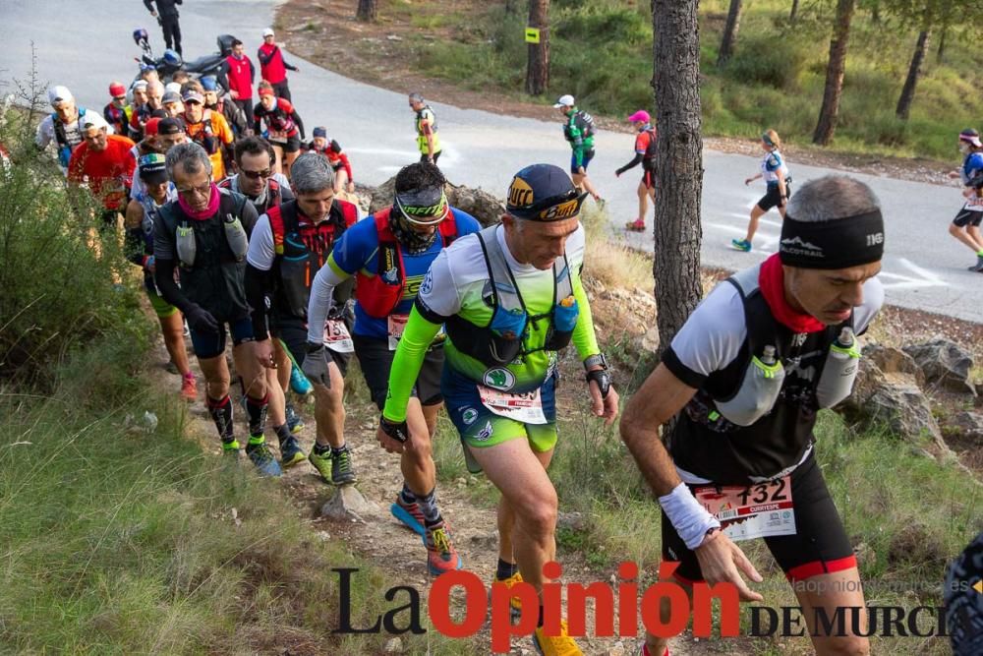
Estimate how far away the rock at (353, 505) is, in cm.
574.2
